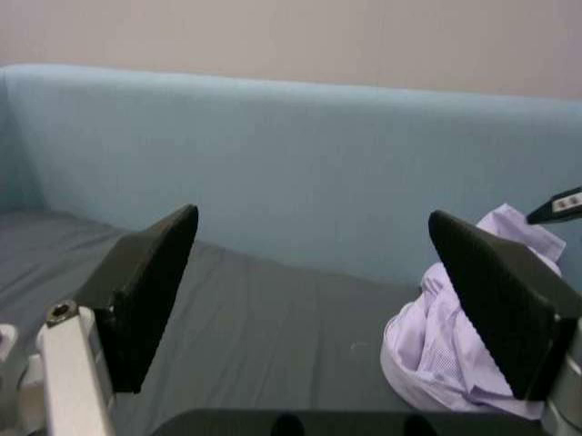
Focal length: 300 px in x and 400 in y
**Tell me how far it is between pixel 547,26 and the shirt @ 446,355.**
Around 71.3 centimetres.

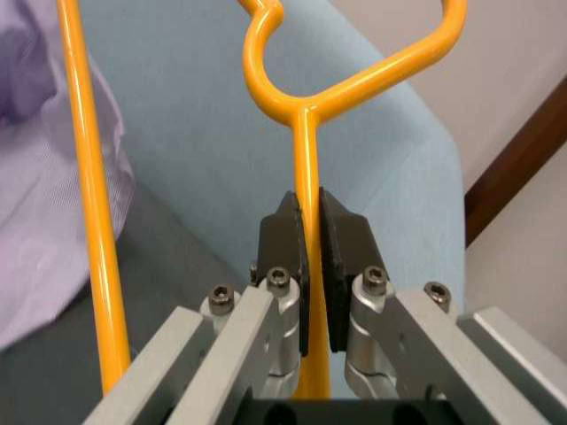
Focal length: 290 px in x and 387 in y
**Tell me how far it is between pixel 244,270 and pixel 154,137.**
Around 25.6 centimetres.

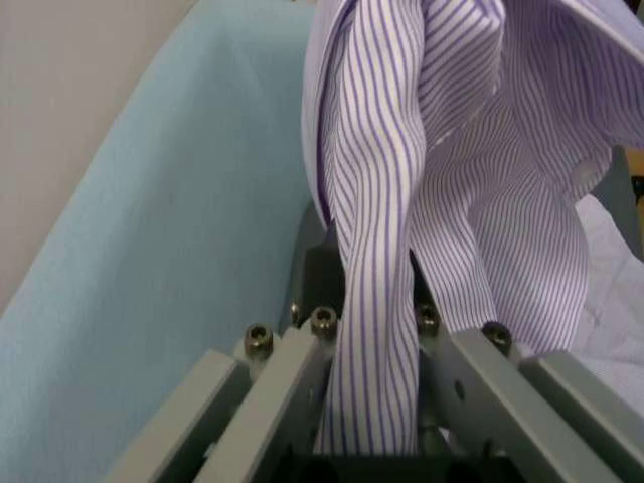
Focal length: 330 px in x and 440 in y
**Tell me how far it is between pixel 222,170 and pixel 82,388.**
Around 31.9 centimetres.

